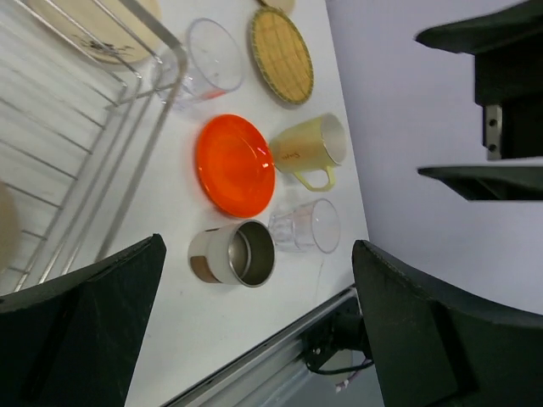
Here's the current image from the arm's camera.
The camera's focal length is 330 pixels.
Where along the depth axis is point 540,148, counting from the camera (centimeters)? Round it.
25 cm
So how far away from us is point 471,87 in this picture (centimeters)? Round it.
69 cm
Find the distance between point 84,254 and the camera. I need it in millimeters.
319 mm
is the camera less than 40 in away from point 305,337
yes
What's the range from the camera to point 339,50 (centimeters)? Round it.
85 cm
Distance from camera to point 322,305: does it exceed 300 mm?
yes
